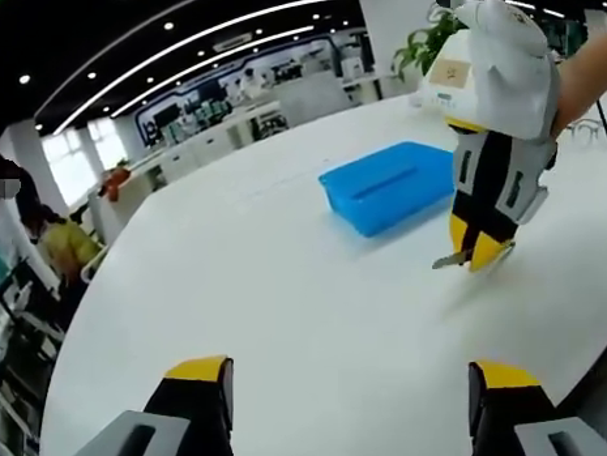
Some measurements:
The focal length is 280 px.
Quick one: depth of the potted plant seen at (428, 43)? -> 562 millimetres
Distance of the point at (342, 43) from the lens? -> 4354 millimetres
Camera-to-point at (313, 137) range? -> 836 millimetres
